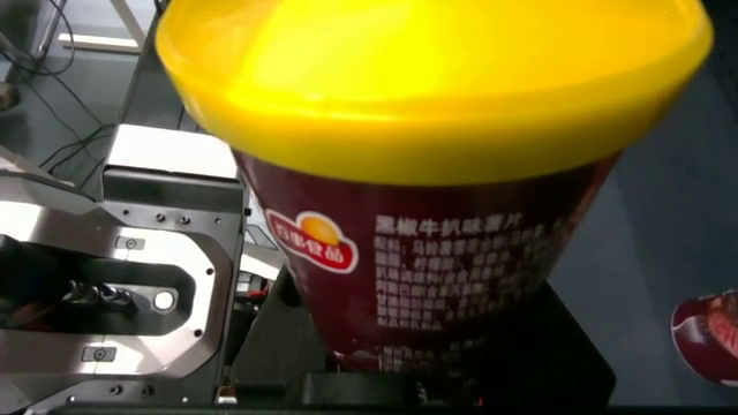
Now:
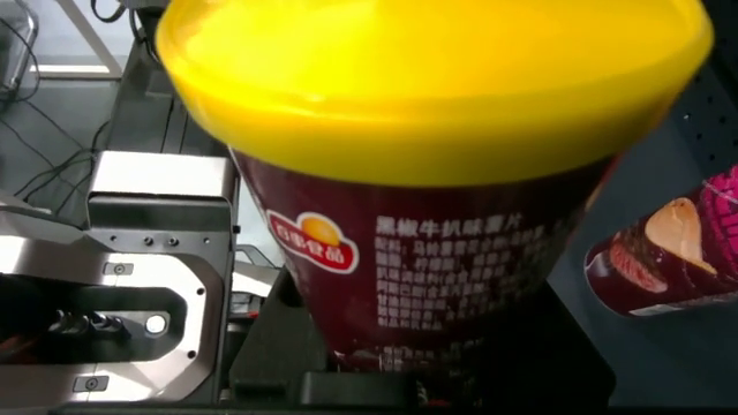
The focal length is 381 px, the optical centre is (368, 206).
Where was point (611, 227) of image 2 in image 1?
[700, 285]
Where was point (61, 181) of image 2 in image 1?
[87, 155]
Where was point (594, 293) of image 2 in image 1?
[683, 354]
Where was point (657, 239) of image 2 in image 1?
out of view
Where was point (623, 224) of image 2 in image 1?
[712, 282]
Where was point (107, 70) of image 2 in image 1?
[136, 45]
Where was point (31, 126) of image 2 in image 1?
[58, 96]
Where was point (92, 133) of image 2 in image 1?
[117, 109]
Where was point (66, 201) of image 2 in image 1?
[90, 175]
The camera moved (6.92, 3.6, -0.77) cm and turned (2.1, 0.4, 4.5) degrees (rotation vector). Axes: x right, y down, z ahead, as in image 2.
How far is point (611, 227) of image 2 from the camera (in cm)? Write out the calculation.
Match in image 1: (700, 285)
Lens distortion: small
Corrected for the turn = (700, 285) rotated by (-2.1, -0.4, -4.5) degrees = (703, 273)
Disparity in x = 703 - 611 = 92 px
Pixels from centre = 703 - 368 = 335 px
Depth = (focal length * move right - pixels from centre * move ahead) / disparity = (381 * 6.92 - 335 * (-0.77)) / 92 = (2636.52 - (-257.95)) / 92 = 2894.47 / 92 = 31.5 cm
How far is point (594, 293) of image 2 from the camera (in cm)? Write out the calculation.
Match in image 1: (683, 354)
Lens distortion: small
Corrected for the turn = (683, 354) rotated by (-2.1, -0.4, -4.5) degrees = (694, 344)
Disparity in x = 694 - 594 = 100 px
Pixels from centre = 694 - 368 = 326 px
Depth = (focal length * move right - pixels from centre * move ahead) / disparity = (381 * 6.92 - 326 * (-0.77)) / 100 = (2636.52 - (-251.02)) / 100 = 2887.54 / 100 = 28.9 cm
